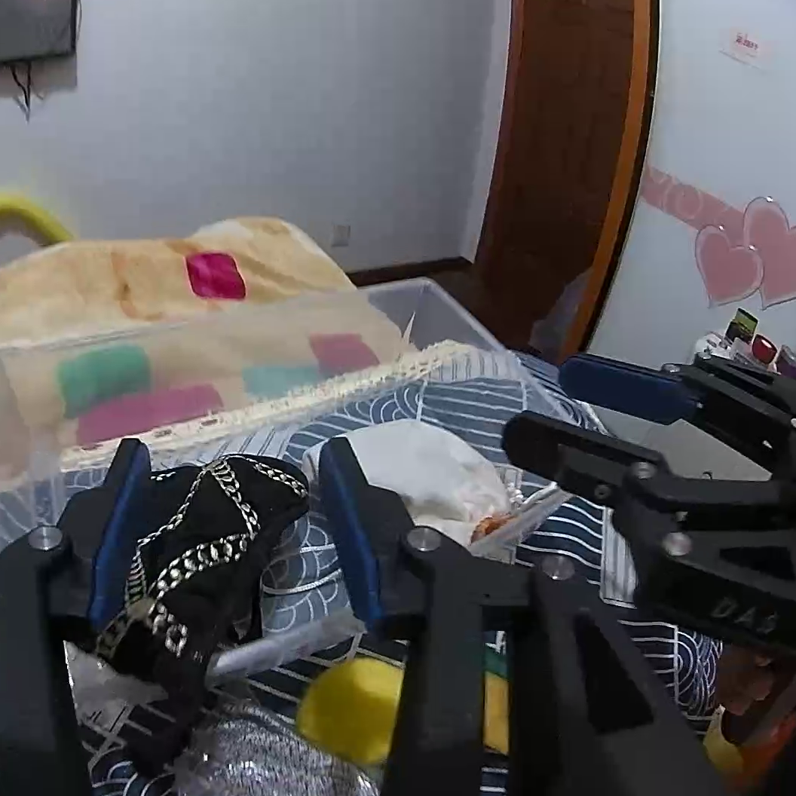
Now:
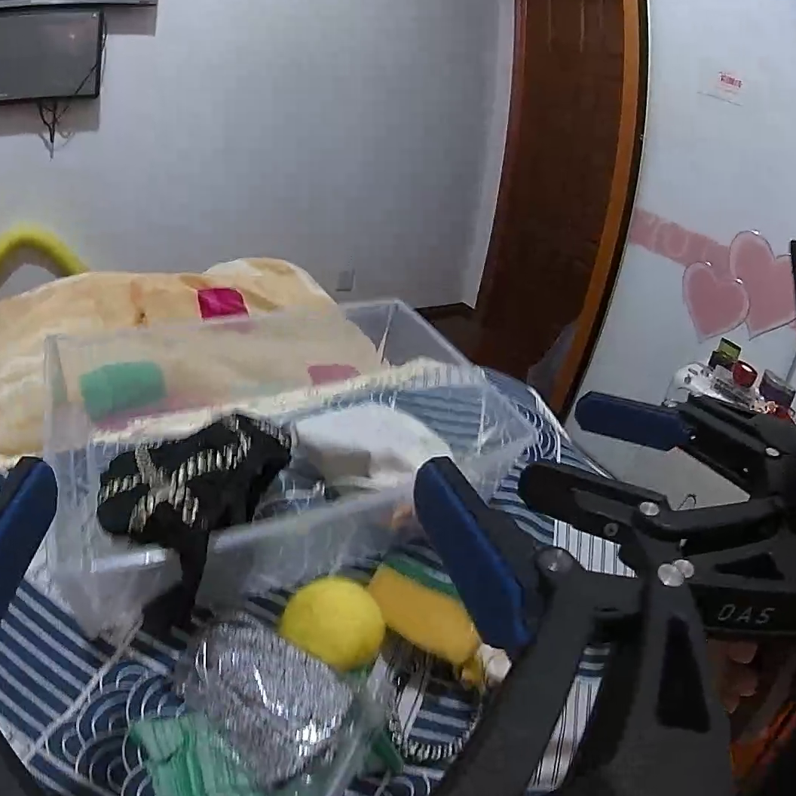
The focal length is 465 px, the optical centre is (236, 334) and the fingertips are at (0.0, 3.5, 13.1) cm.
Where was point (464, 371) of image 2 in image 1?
[498, 358]
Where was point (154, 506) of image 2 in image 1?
[127, 629]
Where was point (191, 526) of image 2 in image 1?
[179, 654]
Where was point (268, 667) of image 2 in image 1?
[287, 781]
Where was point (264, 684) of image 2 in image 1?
out of view
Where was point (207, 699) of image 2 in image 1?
out of view
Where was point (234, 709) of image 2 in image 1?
out of view
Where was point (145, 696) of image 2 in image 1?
[142, 789]
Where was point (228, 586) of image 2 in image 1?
[236, 680]
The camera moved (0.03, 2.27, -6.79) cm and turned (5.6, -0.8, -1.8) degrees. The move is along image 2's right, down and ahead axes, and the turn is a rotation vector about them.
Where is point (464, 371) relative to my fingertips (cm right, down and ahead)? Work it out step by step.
Same point in image 1: (498, 358)
Lens distortion: too large to triangulate
Depth ~ 27.5 cm
Right of the camera ~ 14.8 cm
Down from the camera ~ 2.4 cm
Offset = (right, down, depth) - fingertips = (14.8, 2.4, 27.5) - (0.0, 3.5, 13.1) = (14.8, -1.1, 14.4) cm
Between the fingers? no
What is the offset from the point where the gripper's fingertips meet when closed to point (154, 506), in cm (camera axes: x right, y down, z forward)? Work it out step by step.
Same point in image 1: (127, 629)
Lens distortion: too large to triangulate
Depth ~ 16.4 cm
Right of the camera ~ -3.1 cm
Down from the camera ~ 6.5 cm
Offset = (right, down, depth) - fingertips = (-3.1, 6.5, 16.4) - (0.0, 3.5, 13.1) = (-3.1, 3.0, 3.3) cm
Between the fingers? no
